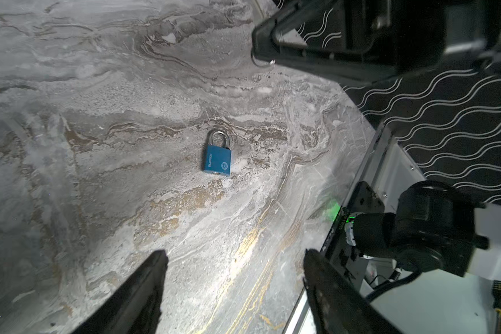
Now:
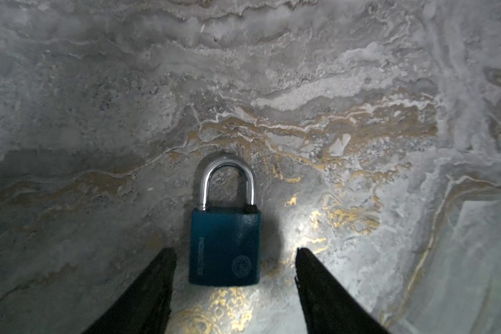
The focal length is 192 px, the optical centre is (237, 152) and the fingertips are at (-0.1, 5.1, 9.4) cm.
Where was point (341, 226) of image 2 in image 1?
[257, 165]
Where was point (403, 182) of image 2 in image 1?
[277, 153]
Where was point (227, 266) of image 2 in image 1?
[219, 164]
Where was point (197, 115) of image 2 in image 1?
[208, 115]
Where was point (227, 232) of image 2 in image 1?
[221, 152]
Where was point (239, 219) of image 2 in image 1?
[225, 149]
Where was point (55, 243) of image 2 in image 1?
[143, 151]
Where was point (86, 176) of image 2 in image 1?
[160, 127]
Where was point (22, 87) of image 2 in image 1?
[137, 87]
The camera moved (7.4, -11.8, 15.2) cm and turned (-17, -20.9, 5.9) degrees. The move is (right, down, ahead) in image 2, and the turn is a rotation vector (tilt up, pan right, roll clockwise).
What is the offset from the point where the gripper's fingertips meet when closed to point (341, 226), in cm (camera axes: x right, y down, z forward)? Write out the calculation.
Match in image 1: (257, 165)
Lens distortion: small
Corrected for the turn = (257, 165) rotated by (17, 20.9, -5.9) degrees = (335, 98)
Disparity in y = 98 − 226 = -128 px
Pixels from centre = 98 − 152 = -54 px
Depth = (focal length × move down − pixels from centre × move ahead) ÷ disparity = (192 × (-11.8) − (-54) × 15.2) ÷ (-128) = (-2265.6 − (-820.8)) ÷ (-128) = -1444.8 ÷ (-128) = 11.3 cm
Right of the camera ≈ 6.2 cm
Down from the camera ≈ 4.1 cm
Offset = (right, down, depth) − fingertips = (6.2, 4.1, 11.3) − (-0.1, 5.1, 9.4) = (6.3, -1.0, 1.9) cm
Between the fingers? no
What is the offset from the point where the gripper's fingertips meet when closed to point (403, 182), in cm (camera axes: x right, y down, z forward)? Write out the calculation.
Match in image 1: (277, 153)
Lens distortion: small
Corrected for the turn = (277, 153) rotated by (17, 20.9, -5.9) degrees = (362, 79)
Disparity in y = 79 − 182 = -103 px
Pixels from centre = 79 − 152 = -73 px
Depth = (focal length × move down − pixels from centre × move ahead) ÷ disparity = (192 × (-11.8) − (-73) × 15.2) ÷ (-103) = (-2265.6 − (-1109.6)) ÷ (-103) = -1156 ÷ (-103) = 11.2 cm
Right of the camera ≈ 9.7 cm
Down from the camera ≈ 1.6 cm
Offset = (right, down, depth) − fingertips = (9.7, 1.6, 11.2) − (-0.1, 5.1, 9.4) = (9.8, -3.5, 1.8) cm
Between the fingers? no
